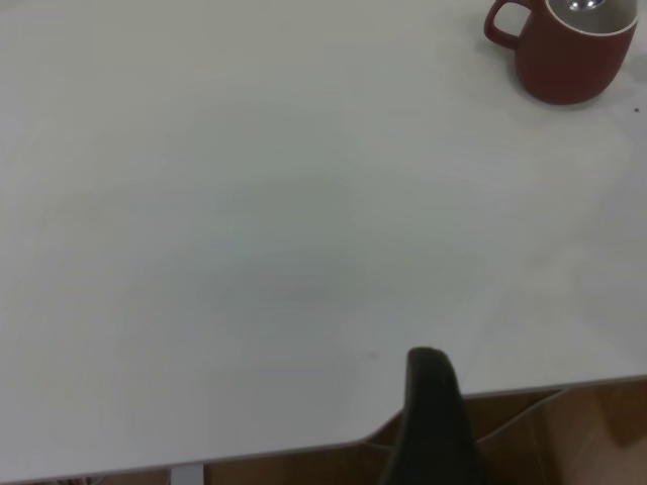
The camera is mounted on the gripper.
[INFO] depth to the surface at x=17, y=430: 45.1 cm
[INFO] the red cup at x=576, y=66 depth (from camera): 54.0 cm
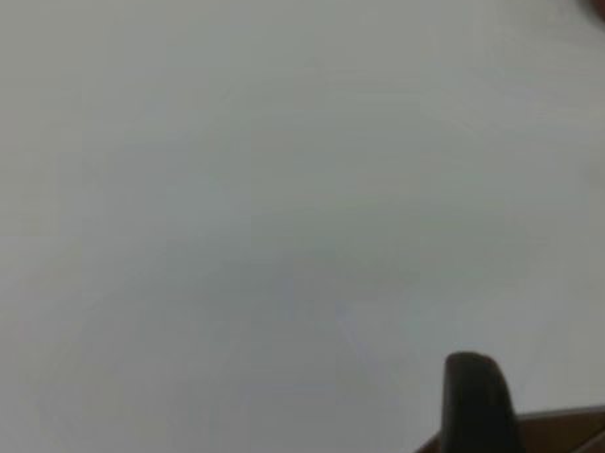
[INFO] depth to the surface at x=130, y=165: 54.1 cm
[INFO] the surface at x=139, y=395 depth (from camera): 47.4 cm
